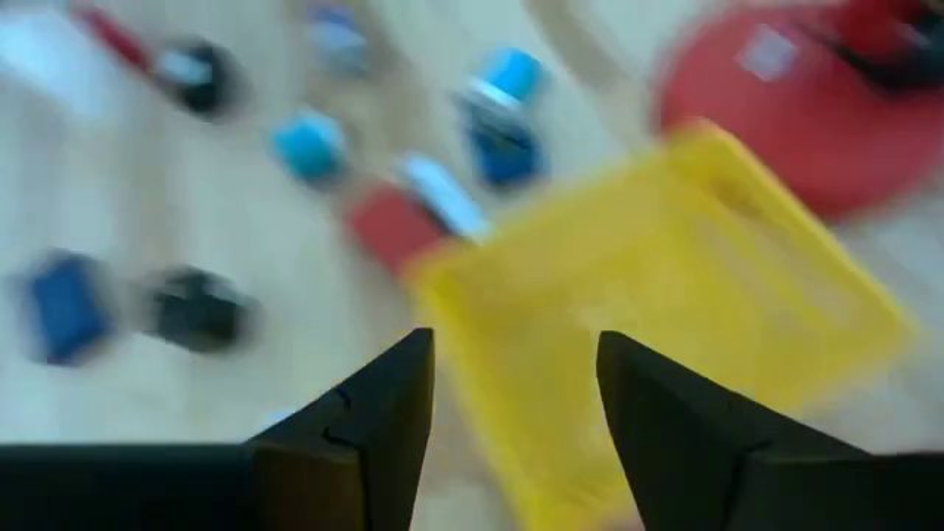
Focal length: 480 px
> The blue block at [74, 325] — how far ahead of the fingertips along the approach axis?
13.5 cm
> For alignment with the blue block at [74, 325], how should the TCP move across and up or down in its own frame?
22.8 cm left, 6.4 cm down
